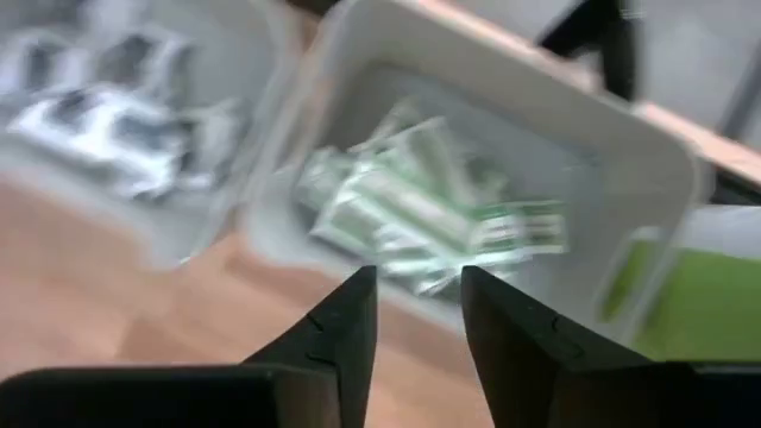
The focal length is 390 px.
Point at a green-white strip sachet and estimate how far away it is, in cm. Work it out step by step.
Position in the image: (542, 212)
Endpoints: (538, 201), (542, 253)
Apparent span = √((542 - 538)² + (253 - 201)²) = 52 px
Physical span ≈ 3.4 cm
Depth = focal length × physical span / apparent span = 390 × 3.4 / 52 = 25.5 cm
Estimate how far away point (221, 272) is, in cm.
26.4
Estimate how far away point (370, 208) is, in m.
0.21
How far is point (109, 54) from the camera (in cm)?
24.6
